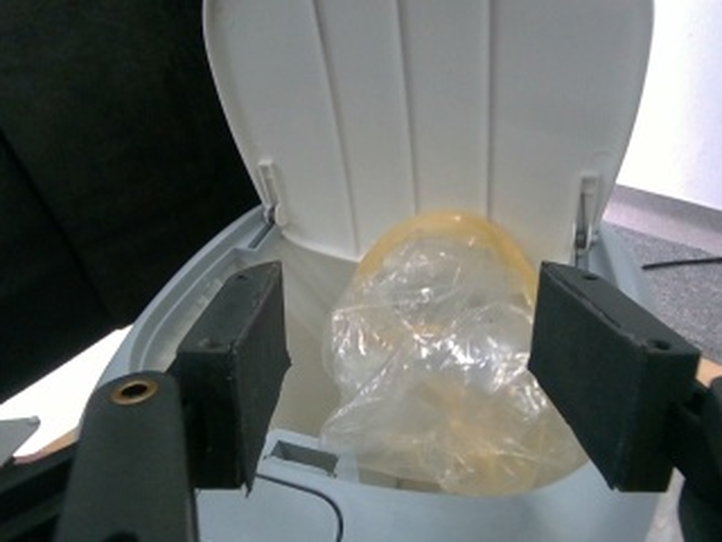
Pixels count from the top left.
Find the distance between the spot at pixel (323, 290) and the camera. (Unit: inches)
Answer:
The camera is 10.7in from the spot at pixel (323, 290).
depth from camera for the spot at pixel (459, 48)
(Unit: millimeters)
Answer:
About 175mm from the camera.
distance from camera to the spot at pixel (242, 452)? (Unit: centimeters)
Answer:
Around 7.5cm.
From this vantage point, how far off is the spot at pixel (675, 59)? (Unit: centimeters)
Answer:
About 136.2cm from the camera.
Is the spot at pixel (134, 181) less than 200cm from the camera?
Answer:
Yes
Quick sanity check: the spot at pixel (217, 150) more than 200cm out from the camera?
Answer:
No
